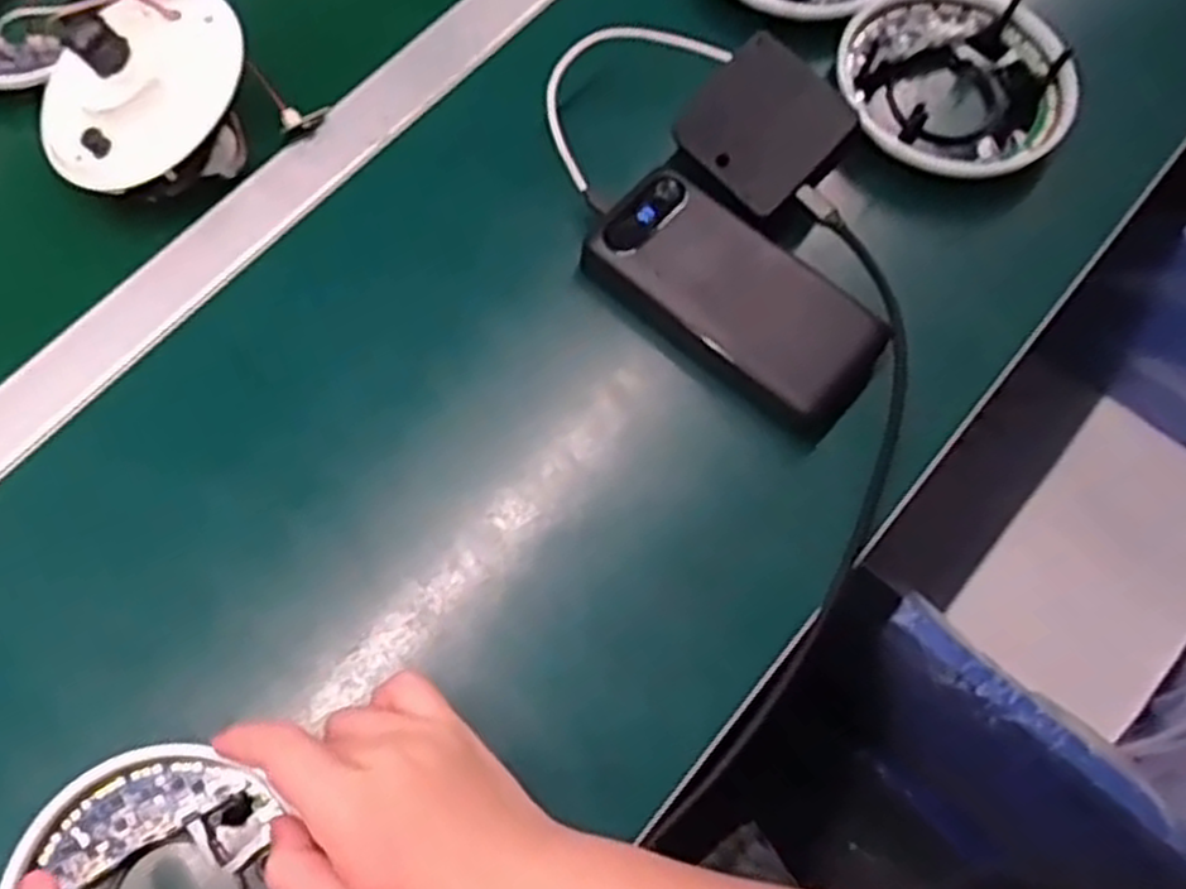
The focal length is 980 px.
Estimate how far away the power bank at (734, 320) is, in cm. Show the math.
Opposite edges: (613, 207), (860, 393)
True size ≈ 16.7 cm
Size in pixels = √((860 - 613)² + (393 - 207)²) = 309 px
Distance = focal length · true size / size in pixels = 980 · 16.7 / 309 = 53.0 cm
